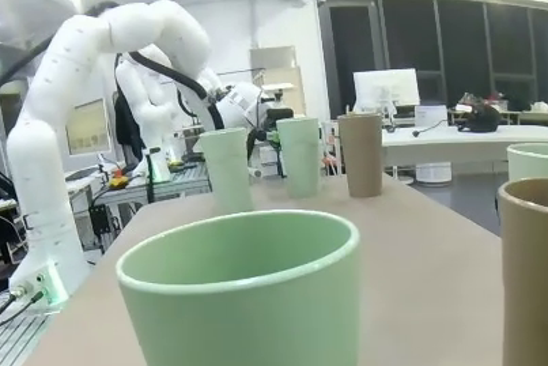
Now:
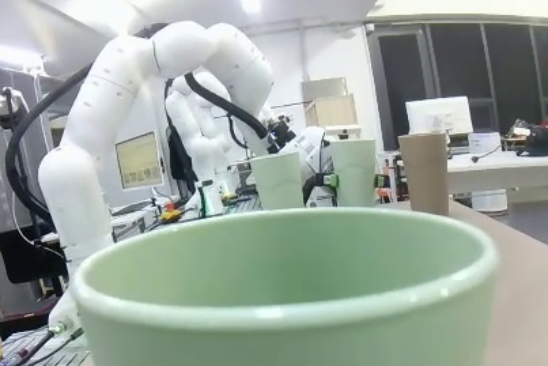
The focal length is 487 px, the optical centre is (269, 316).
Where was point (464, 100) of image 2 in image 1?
[412, 72]
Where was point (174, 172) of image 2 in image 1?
[120, 137]
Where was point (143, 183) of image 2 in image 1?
[90, 149]
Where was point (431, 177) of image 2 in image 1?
[366, 156]
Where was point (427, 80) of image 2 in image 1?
[377, 52]
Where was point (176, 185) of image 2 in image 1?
[121, 150]
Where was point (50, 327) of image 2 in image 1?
[12, 291]
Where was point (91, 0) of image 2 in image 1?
out of view
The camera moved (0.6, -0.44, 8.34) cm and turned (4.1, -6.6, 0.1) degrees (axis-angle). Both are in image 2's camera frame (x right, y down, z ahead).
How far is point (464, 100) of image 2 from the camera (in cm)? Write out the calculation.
Same point in image 1: (412, 72)
Lens distortion: too large to triangulate
Depth ~ 451.6 cm
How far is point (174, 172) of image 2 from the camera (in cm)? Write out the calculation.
Same point in image 1: (120, 137)
Lens distortion: too large to triangulate
Depth ~ 339.4 cm
